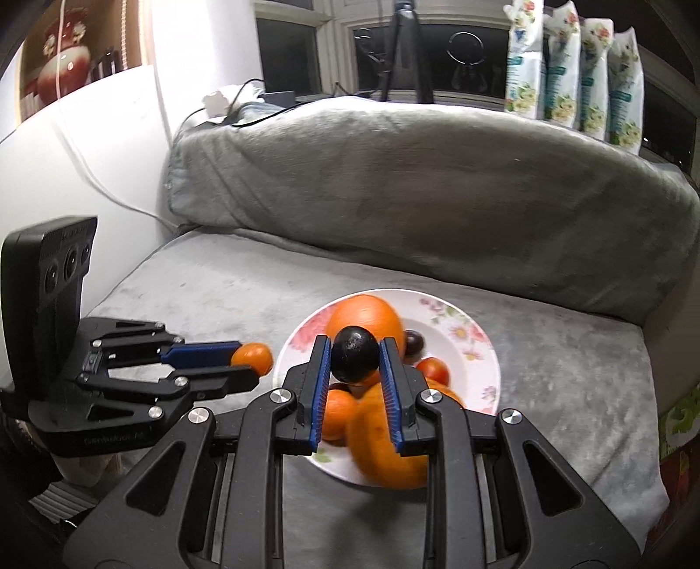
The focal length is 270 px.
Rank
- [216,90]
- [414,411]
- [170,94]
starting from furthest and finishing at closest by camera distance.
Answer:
[170,94] > [216,90] > [414,411]

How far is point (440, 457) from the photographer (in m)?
0.054

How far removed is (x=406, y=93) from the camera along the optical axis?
866 mm

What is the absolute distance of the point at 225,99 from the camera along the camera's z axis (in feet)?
1.059

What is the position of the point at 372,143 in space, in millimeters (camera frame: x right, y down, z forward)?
(21, -132, 245)

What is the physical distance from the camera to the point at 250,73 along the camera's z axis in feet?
1.705

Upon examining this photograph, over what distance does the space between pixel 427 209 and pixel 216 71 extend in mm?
590

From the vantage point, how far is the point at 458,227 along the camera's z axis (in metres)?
0.262

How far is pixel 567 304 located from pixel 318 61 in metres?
1.100

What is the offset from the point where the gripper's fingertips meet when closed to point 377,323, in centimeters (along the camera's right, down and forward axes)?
(1.8, -0.2, 6.3)

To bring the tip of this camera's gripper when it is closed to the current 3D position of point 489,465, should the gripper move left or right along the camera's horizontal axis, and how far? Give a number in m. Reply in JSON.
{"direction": "right", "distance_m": 0.041}

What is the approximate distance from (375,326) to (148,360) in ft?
0.538

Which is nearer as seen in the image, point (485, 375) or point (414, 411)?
point (414, 411)

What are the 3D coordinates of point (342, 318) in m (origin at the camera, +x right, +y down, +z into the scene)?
(-0.007, 0.032, 0.202)

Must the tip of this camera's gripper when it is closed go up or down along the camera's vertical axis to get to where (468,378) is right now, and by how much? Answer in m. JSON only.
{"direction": "down", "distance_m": 0.046}

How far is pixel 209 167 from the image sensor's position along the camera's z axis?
39.5cm

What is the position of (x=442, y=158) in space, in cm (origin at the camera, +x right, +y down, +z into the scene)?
(8.6, -11.1, 22.7)

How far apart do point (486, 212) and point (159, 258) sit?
542mm

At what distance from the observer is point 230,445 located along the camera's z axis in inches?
2.49

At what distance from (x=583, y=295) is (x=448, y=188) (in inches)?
8.08

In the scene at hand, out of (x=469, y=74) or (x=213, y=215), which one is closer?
(x=213, y=215)

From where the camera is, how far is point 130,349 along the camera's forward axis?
12.9 centimetres

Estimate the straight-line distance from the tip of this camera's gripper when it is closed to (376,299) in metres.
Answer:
0.090

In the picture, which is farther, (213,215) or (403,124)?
(213,215)

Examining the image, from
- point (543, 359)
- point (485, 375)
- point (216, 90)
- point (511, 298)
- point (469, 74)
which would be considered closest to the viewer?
point (485, 375)

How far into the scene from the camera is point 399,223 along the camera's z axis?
0.288 m

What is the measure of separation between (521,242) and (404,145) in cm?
15.6
